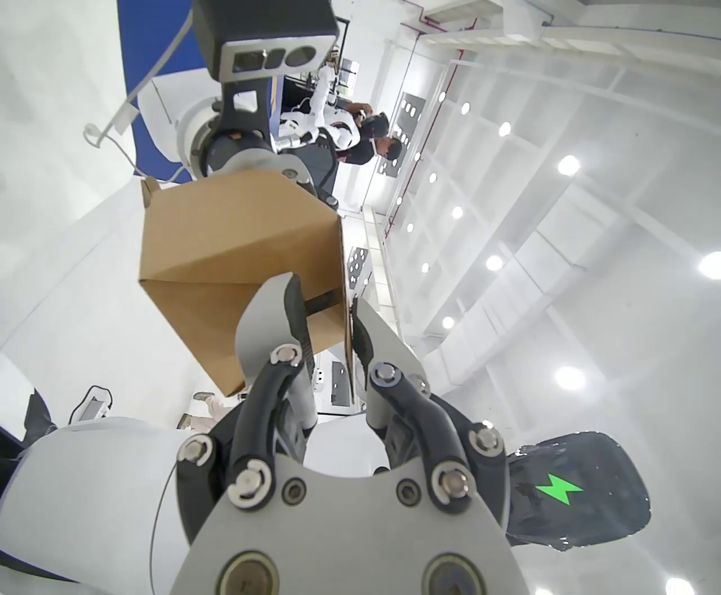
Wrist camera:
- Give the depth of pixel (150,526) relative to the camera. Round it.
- approximately 11 inches
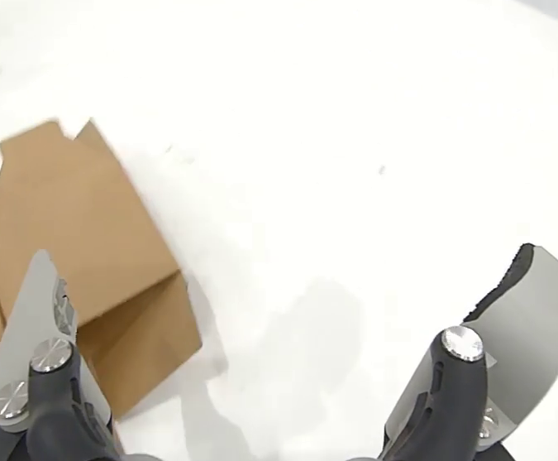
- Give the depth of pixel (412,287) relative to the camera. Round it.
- approximately 9 inches
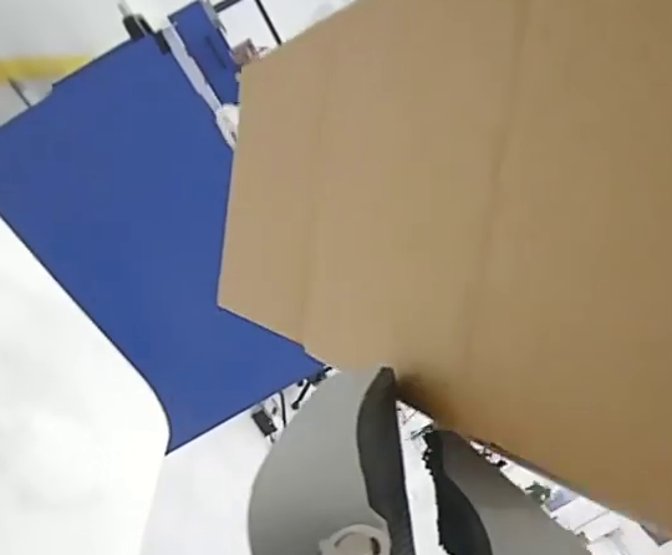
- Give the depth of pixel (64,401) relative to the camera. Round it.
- approximately 18 inches
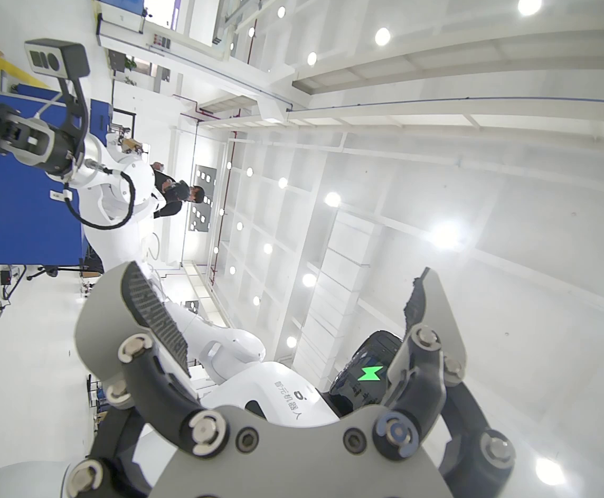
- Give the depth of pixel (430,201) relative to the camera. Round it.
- approximately 177 inches
